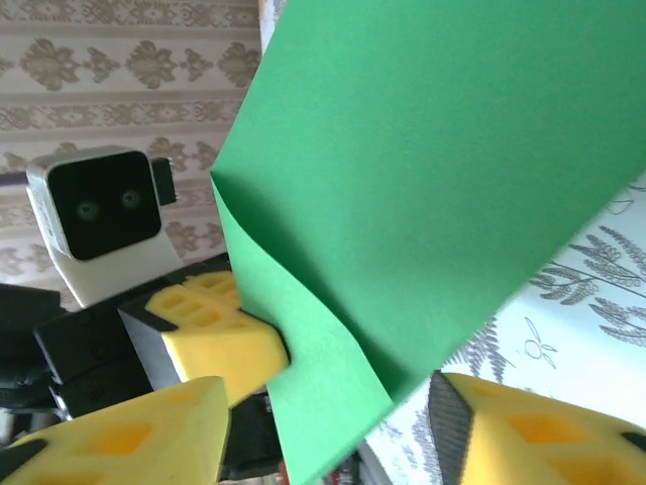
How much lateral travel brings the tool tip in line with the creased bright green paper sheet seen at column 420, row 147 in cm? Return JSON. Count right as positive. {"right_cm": 2.0}
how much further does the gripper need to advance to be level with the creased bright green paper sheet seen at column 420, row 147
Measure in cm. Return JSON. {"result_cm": 1.7}
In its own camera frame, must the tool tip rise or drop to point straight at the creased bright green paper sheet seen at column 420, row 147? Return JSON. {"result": "up"}
